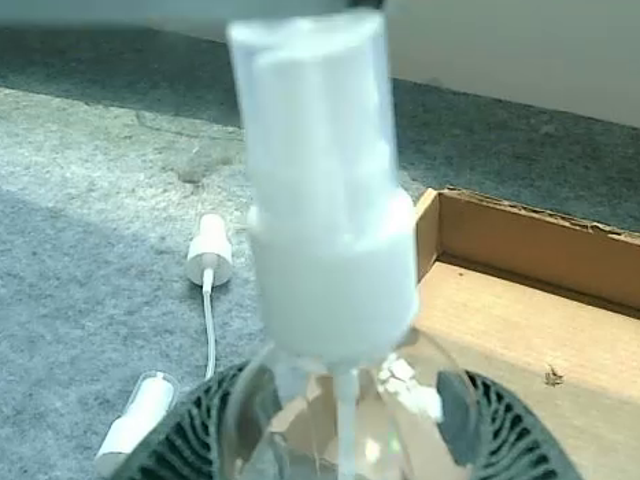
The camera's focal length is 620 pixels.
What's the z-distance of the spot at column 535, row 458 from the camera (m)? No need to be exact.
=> approximately 0.08 meters
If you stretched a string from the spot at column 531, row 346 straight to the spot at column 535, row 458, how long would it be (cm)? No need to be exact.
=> approximately 20 centimeters
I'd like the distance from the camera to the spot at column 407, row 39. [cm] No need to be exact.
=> approximately 47 centimeters
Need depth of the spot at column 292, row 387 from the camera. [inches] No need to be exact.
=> approximately 4 inches
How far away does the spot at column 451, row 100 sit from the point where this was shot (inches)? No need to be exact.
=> approximately 18 inches
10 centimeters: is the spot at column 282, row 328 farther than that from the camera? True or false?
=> false
